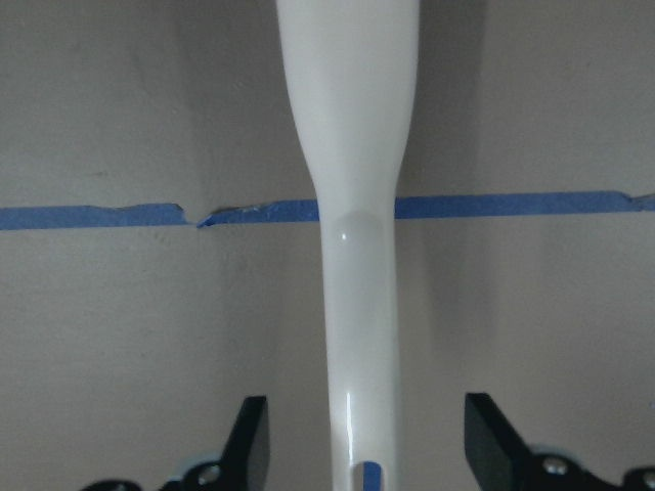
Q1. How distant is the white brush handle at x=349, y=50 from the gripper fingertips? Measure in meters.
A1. 0.116 m

